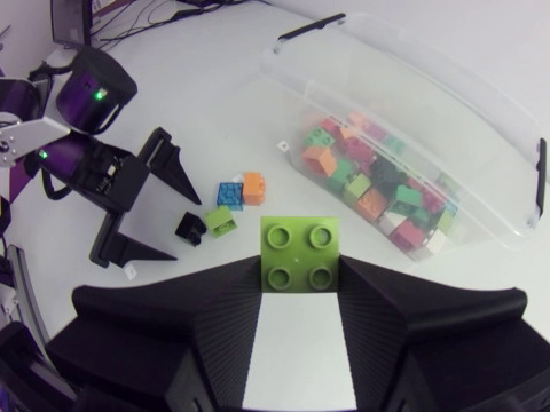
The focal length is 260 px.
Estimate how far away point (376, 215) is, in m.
0.30
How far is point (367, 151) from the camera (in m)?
0.22
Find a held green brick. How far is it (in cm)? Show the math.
Pixel: (304, 252)
Edge pixels: (260, 254), (339, 254)
Size in pixels = 339 − 260 = 79 px
Physical size ≈ 3.0 cm
Depth = focal length × physical size ÷ size in pixels = 260 × 3.0 ÷ 79 = 9.9 cm
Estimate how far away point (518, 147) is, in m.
0.23
